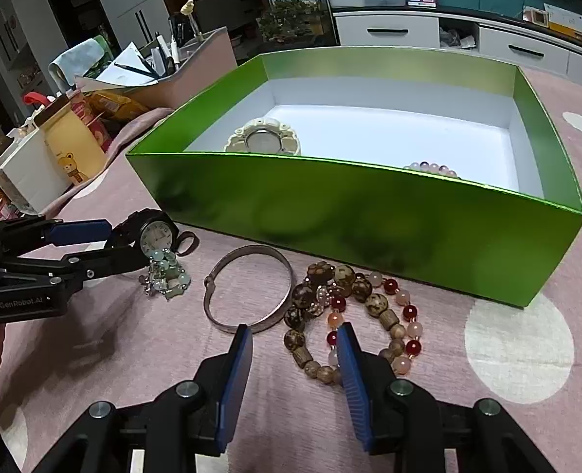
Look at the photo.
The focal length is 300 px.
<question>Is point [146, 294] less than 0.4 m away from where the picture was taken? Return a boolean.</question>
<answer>true</answer>
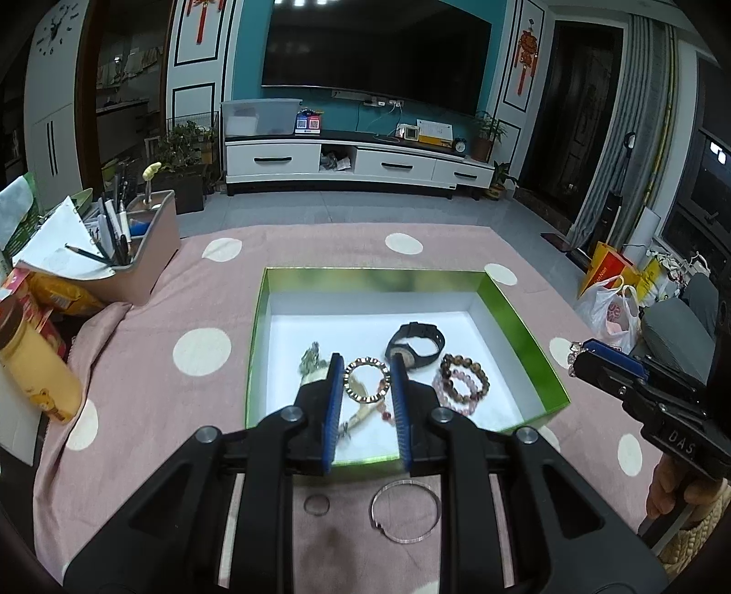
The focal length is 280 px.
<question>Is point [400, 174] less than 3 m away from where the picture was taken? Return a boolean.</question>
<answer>true</answer>
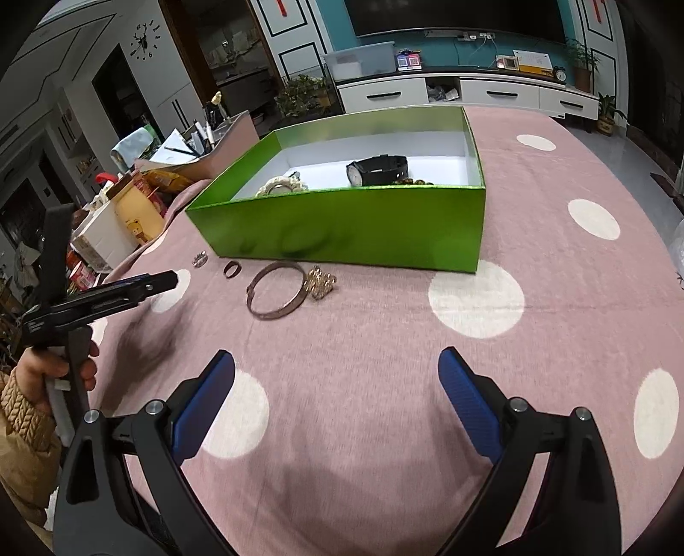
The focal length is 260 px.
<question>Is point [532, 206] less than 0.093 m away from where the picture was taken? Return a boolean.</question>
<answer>false</answer>
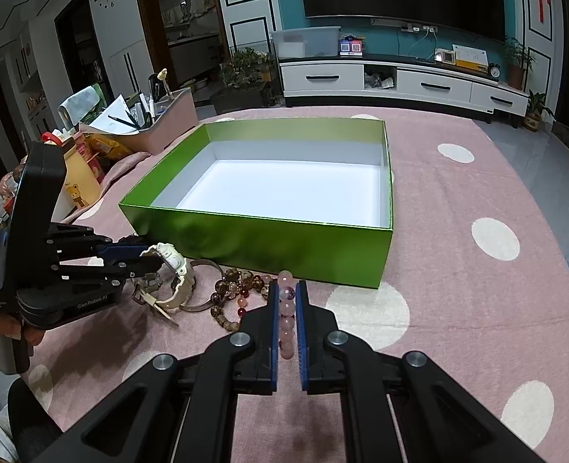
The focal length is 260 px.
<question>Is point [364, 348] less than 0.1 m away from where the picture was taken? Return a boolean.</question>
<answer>true</answer>
